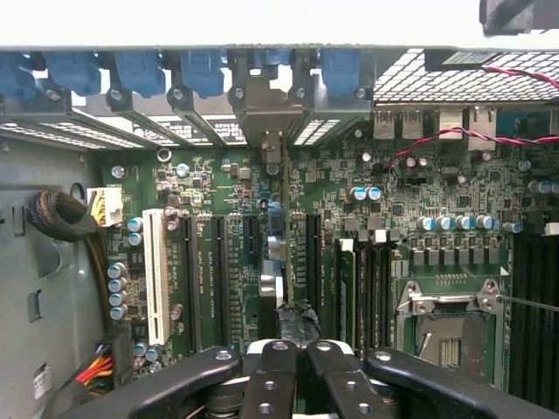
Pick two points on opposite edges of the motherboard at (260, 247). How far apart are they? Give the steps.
True size ≈ 27.5 cm
Edge pixels: (108, 242), (513, 257)
Apparent size = √((513 − 108)² + (257 − 242)²) = 405 px
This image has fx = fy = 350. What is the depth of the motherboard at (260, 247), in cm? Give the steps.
Depth = focal length × true size / apparent size = 350 × 27.5 / 405 = 23.8 cm
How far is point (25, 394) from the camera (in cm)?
16.0
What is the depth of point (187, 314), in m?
0.229
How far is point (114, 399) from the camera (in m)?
0.079
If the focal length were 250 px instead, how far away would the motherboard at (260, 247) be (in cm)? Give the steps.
Depth = focal length × true size / apparent size = 250 × 27.5 / 405 = 17.0 cm
